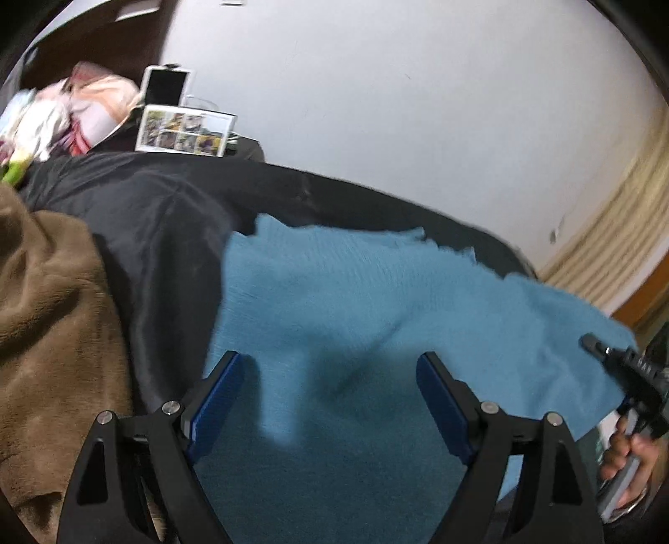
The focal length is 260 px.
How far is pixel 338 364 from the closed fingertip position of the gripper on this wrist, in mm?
27

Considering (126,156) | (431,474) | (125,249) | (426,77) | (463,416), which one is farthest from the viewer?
(426,77)

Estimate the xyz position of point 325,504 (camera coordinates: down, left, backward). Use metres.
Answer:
(0.115, 0.001, -0.099)

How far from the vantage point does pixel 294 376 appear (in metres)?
0.141

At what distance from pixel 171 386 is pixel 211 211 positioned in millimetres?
153

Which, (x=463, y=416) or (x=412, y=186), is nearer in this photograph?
(x=463, y=416)

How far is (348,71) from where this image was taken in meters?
0.607

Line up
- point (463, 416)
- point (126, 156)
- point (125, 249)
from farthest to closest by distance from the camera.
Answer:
point (126, 156), point (125, 249), point (463, 416)

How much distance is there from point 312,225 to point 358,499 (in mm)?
227

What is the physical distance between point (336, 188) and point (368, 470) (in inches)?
11.73

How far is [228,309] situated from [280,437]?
83mm

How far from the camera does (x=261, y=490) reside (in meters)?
0.096

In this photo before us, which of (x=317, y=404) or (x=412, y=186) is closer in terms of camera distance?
(x=317, y=404)

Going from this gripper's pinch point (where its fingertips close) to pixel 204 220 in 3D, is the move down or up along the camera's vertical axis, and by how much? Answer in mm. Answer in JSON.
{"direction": "up", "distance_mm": 90}

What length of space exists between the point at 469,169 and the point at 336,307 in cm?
89.8

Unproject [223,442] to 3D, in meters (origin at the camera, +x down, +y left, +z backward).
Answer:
(0.081, 0.054, -0.107)

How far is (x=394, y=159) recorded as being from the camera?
81.0 centimetres

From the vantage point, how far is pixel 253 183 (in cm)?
25.6

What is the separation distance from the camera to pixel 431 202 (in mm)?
903

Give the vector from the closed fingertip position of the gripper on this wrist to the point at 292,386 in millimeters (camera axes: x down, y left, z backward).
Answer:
(23, 21, -7)

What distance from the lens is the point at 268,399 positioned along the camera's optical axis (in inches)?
5.10

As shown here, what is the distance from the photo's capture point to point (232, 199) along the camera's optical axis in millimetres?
227

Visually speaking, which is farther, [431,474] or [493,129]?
[493,129]

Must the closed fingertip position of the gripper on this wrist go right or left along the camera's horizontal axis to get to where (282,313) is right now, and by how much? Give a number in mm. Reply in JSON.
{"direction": "left", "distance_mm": 29}

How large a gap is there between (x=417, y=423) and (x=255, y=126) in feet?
3.167

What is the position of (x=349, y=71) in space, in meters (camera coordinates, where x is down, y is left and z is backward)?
(-0.679, -0.068, -0.606)

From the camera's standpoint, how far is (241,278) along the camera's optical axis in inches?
6.59
